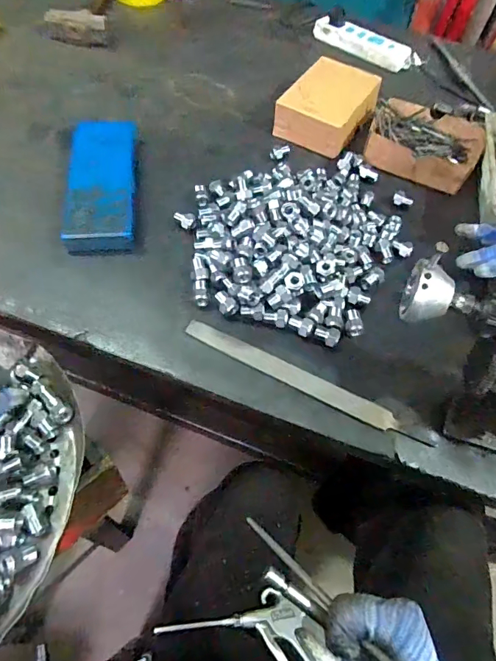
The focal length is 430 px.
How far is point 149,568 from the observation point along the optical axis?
0.905 meters

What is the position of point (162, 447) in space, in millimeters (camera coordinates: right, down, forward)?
(-201, 276, 1014)

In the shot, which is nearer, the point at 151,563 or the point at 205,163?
the point at 205,163

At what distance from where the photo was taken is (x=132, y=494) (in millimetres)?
956

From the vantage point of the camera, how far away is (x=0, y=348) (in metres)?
0.527

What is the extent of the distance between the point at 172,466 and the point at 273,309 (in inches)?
24.66

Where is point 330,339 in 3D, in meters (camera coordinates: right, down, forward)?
(0.097, 0.011, 0.506)

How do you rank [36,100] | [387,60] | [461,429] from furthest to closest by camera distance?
[387,60] → [36,100] → [461,429]

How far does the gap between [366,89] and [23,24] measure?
0.713 metres

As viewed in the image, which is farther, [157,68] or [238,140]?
[157,68]

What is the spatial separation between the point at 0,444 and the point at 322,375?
36.4 cm

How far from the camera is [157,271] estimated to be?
570 mm

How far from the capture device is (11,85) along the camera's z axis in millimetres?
778

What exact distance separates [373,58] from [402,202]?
17.21 inches

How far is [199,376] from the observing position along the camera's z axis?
1.630 feet

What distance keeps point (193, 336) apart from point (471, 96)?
2.442ft

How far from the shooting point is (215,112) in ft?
2.465

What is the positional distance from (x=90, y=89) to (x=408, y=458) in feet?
2.625

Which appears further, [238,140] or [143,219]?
[238,140]

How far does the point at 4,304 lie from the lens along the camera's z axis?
0.535 metres

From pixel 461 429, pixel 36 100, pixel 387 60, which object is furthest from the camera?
pixel 387 60

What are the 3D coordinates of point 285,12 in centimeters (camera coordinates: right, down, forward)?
(8.7, -74.2, 100.9)

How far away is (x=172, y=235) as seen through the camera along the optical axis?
58.9 cm
